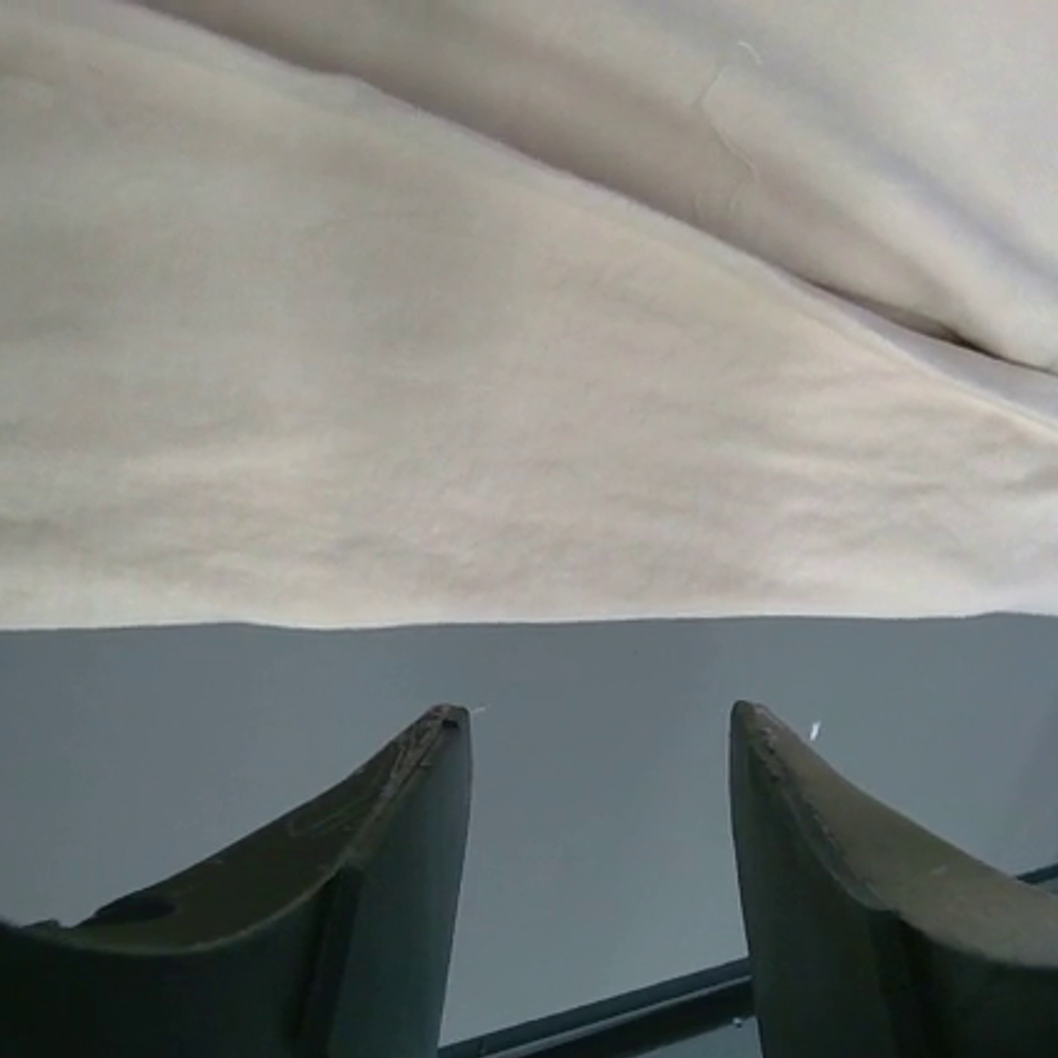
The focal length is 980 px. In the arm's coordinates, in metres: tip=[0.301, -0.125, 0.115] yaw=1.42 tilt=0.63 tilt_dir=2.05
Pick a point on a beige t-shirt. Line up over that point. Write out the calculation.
Beige t-shirt: pixel (403, 376)
Where the gripper would land: (387, 507)
Offset right in the image ≈ 0.007 m
Offset up in the image ≈ 0.029 m
Image right, in the arm's axes = (cos(yaw), sin(yaw)) = (cos(1.42), sin(1.42)) = (0.150, 0.989)
Image up, in the arm's axes = (-sin(yaw), cos(yaw)) = (-0.989, 0.150)
Move = offset right · image right + offset up · image up = 0.007 · (0.150, 0.989) + 0.029 · (-0.989, 0.150) = (-0.028, 0.011) m
New position = tip + move = (0.301, -0.125) + (-0.028, 0.011) = (0.273, -0.114) m
Distance to move = √((-0.028)² + 0.011²) = 0.030 m
Lined up already (within 0.02 m)? 0.030 ≥ 0.02, so no
